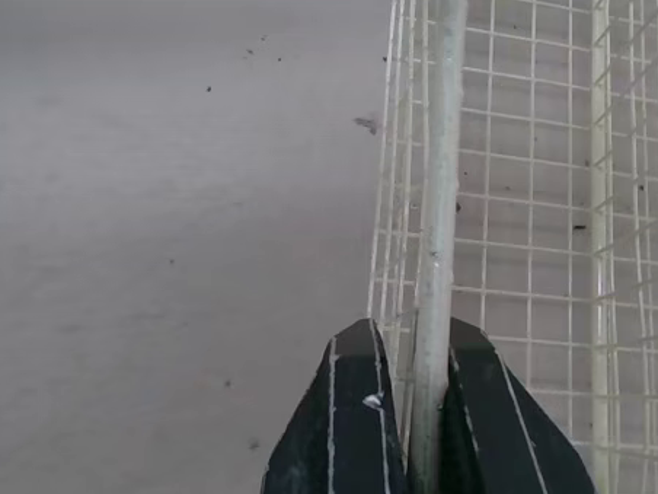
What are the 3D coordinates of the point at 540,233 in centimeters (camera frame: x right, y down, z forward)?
(7.2, -0.4, 19.1)

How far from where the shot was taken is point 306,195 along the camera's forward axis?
184mm

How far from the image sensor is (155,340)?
17.0 centimetres

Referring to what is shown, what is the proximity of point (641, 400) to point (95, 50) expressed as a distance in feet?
0.686

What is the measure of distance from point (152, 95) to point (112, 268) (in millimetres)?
57

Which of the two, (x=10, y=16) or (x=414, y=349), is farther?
(x=10, y=16)

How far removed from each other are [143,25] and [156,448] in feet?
0.436

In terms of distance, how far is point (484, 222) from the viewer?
190mm

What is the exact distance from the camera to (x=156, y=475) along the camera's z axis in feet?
0.532

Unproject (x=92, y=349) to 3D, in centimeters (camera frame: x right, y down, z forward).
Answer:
(-7.0, 3.0, 16.8)

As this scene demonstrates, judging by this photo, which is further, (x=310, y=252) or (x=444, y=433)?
(x=310, y=252)

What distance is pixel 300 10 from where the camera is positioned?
19.5cm

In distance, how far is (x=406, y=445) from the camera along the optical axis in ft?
0.232

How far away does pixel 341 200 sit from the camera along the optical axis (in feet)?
0.606

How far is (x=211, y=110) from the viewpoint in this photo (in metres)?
0.186

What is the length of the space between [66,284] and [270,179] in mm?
69

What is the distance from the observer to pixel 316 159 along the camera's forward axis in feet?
0.612

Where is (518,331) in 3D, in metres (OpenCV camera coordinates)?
(0.062, 0.028, 0.183)

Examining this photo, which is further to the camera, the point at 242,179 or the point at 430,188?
the point at 242,179

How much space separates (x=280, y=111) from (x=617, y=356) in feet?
0.450

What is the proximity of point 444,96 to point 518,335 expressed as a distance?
0.126m
